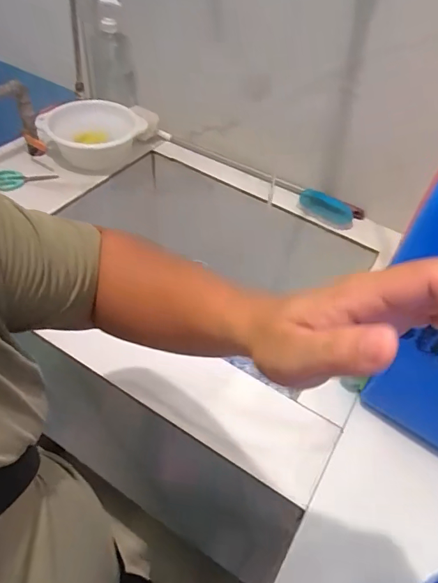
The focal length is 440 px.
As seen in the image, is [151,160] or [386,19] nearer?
[386,19]

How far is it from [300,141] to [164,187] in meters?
0.334

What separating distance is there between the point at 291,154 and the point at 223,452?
0.672 meters

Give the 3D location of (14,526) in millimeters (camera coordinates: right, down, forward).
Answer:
(-144, 166, 307)

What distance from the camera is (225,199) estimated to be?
100.8 centimetres

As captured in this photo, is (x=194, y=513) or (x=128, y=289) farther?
(x=194, y=513)

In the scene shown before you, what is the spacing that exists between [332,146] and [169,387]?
2.045 feet

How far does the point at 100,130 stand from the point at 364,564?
100.4cm

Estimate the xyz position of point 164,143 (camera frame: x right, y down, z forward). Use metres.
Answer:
(-0.134, -0.363, 1.067)

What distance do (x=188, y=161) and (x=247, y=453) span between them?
70.5cm

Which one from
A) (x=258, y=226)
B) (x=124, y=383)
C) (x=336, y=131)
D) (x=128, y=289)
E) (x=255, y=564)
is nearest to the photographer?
(x=128, y=289)

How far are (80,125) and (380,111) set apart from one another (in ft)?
2.265

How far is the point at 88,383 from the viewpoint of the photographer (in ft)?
2.248

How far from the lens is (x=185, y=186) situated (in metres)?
1.031

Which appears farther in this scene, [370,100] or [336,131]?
[336,131]

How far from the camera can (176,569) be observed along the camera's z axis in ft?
4.225

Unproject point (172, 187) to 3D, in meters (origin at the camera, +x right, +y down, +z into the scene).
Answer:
(-0.111, -0.250, 1.041)

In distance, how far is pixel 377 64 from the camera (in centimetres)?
73.7

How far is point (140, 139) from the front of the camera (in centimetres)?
110.0

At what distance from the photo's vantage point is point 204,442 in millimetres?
595

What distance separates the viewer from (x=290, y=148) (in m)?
0.967

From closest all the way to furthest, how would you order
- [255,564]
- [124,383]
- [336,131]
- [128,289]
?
[128,289]
[124,383]
[255,564]
[336,131]

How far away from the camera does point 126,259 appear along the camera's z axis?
0.396m
